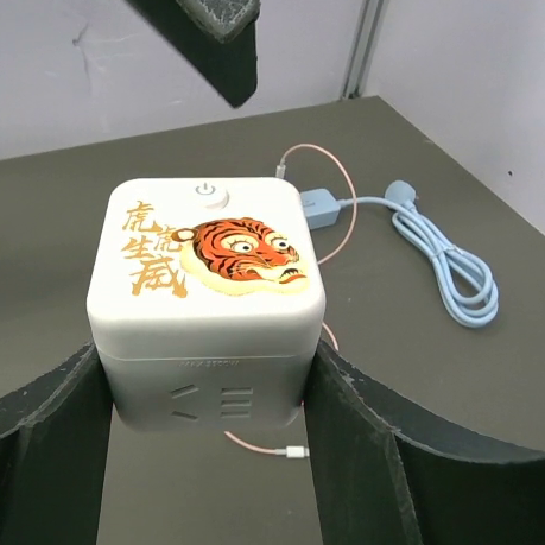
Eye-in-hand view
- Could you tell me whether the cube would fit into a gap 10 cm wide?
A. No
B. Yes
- B
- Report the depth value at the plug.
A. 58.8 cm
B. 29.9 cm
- A
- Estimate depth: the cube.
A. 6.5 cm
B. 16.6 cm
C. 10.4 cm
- C
